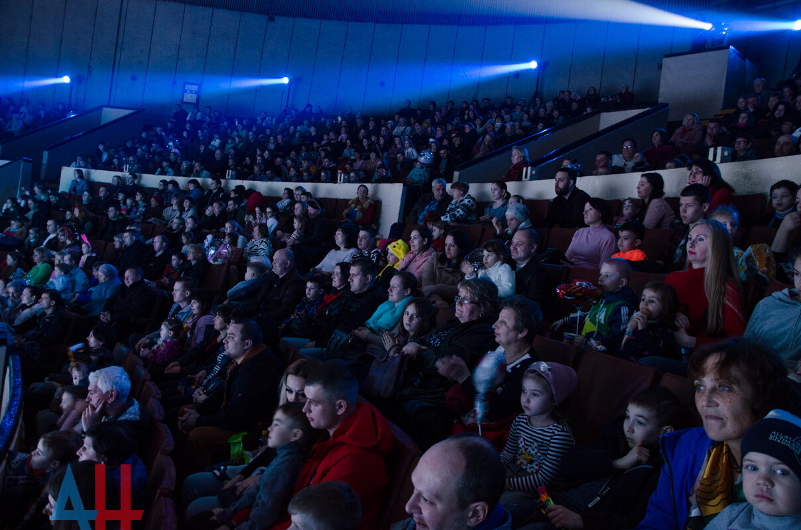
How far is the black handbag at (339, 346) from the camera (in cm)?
345.5
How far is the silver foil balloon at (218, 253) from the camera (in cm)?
630.5
